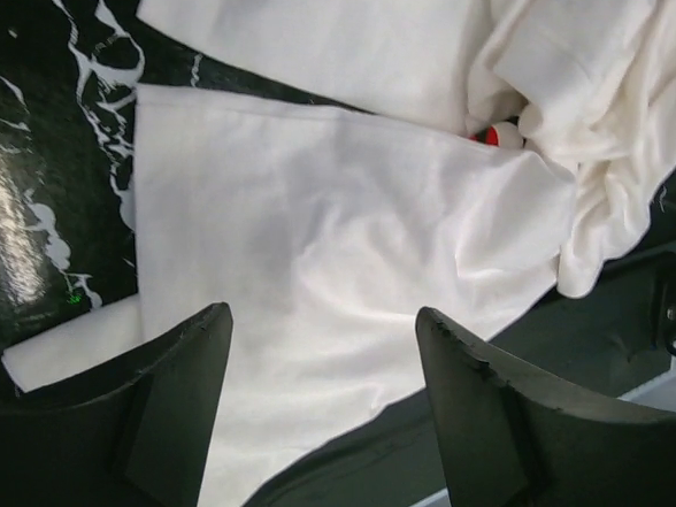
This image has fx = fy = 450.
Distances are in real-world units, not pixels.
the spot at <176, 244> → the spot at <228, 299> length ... 3.6 centimetres
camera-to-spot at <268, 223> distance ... 21.9 centimetres
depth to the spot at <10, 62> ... 16.3 centimetres
